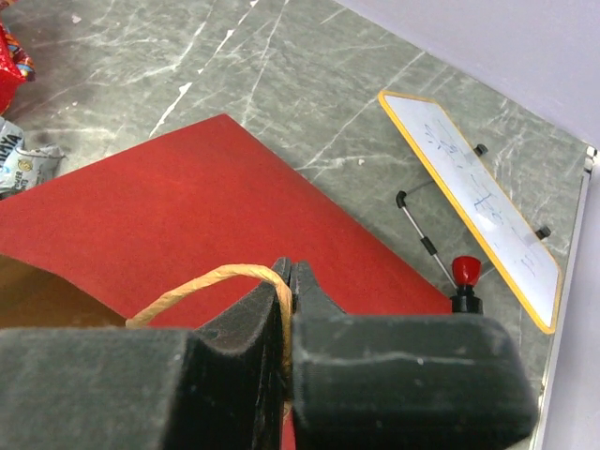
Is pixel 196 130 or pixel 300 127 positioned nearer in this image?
pixel 196 130

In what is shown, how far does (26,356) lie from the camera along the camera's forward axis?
0.105ft

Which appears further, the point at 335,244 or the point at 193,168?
the point at 335,244

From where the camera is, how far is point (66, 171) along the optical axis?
17.05 inches

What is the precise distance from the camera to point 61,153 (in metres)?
0.43

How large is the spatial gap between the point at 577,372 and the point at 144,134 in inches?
25.47

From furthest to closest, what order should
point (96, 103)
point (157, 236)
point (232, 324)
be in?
point (96, 103) → point (157, 236) → point (232, 324)

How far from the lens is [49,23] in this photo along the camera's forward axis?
489 mm

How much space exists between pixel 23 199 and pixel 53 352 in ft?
0.69

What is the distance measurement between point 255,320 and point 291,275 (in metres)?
0.04

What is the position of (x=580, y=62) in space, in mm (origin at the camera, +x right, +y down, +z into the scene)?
(395, -231, 526)

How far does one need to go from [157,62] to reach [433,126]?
0.38m

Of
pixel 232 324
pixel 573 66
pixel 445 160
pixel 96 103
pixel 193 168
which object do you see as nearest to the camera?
pixel 232 324

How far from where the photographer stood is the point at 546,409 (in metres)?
0.47

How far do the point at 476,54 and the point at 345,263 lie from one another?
1.517ft

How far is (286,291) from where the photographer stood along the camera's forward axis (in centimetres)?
10.4

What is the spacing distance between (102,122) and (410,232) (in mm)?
425

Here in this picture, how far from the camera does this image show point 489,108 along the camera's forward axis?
60.4 centimetres

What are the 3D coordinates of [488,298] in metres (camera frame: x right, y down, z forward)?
(0.245, 0.103, 0.494)

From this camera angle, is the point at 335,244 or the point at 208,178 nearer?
the point at 208,178

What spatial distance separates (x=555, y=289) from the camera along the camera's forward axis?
43.3 cm

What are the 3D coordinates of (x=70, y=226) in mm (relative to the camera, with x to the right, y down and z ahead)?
(-127, 2, 196)

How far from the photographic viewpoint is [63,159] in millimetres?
437
